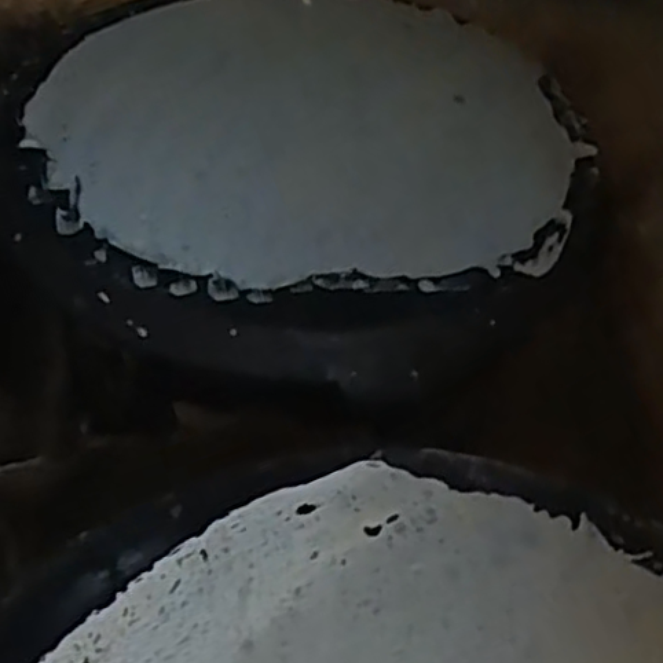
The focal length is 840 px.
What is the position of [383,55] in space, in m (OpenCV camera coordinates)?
(0.053, -0.283, 0.850)

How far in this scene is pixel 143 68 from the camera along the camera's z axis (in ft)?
2.599

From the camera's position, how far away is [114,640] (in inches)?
18.48

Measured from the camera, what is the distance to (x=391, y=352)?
26.35 inches

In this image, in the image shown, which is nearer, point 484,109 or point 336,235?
point 336,235

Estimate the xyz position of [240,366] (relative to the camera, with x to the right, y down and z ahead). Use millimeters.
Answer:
(-72, 27, 662)

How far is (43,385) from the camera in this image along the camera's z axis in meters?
1.066

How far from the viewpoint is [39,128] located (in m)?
0.717

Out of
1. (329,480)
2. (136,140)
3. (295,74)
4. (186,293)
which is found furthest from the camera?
(295,74)

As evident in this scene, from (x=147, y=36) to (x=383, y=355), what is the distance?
40.6 cm

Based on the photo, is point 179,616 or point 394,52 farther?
point 394,52

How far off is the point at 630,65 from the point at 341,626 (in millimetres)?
757

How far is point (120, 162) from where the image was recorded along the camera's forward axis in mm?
727

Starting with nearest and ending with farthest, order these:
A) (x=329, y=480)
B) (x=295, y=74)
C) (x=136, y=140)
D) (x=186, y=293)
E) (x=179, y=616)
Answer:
1. (x=179, y=616)
2. (x=329, y=480)
3. (x=186, y=293)
4. (x=136, y=140)
5. (x=295, y=74)

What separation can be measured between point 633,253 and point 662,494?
284 mm

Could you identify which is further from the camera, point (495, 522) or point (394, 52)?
point (394, 52)

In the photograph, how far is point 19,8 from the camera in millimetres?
956

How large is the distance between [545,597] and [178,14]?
647mm

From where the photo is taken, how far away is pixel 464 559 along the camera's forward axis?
546mm

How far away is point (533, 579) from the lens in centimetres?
53.5

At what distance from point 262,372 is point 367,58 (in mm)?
373

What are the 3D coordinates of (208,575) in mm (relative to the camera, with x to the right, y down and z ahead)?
(-73, 145, 509)

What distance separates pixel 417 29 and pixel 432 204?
25.3 centimetres
